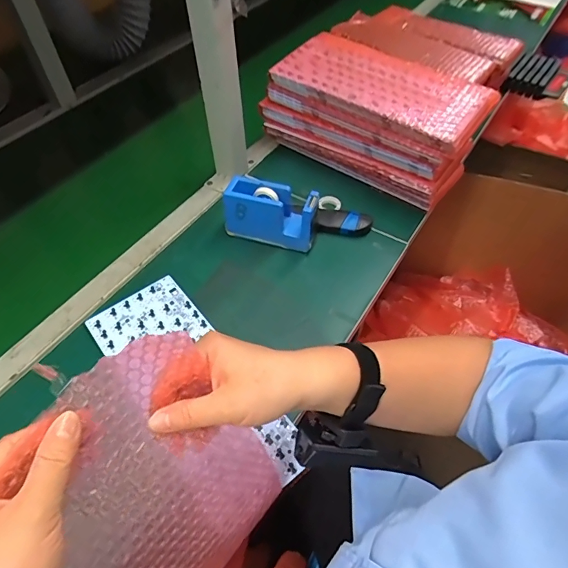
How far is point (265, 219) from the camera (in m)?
0.582
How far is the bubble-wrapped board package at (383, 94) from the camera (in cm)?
64.7
